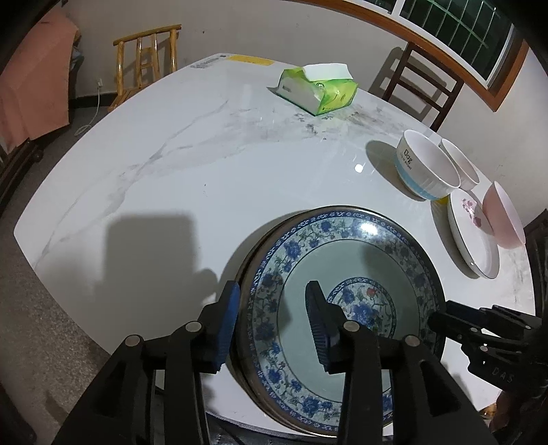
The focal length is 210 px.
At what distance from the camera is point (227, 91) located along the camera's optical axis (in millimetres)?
319

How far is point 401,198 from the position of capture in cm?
25.1

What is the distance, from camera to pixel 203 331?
7.5 centimetres

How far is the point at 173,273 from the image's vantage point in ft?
0.523

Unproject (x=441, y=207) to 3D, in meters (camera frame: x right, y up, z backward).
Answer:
(0.283, 0.042, -0.268)

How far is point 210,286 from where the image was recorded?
0.161m

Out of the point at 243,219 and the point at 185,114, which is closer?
the point at 243,219

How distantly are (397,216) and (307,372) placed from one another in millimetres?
209

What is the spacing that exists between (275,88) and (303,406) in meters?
0.477

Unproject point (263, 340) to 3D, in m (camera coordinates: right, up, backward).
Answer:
(-0.006, -0.074, -0.133)

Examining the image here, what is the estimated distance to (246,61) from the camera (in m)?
0.434

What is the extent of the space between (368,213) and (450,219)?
0.175 m

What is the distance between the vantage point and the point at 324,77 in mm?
277

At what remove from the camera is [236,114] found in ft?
0.921

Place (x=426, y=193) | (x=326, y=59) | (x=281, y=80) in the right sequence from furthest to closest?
(x=326, y=59)
(x=281, y=80)
(x=426, y=193)

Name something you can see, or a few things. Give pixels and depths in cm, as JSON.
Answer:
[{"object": "green tissue pack", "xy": [319, 89], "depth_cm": 27.6}, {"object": "blue-and-white flowered plate", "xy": [343, 246], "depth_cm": 18.0}, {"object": "white marble table", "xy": [171, 171], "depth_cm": 21.0}]

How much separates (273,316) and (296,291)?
0.090ft

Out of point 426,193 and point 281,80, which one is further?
point 281,80
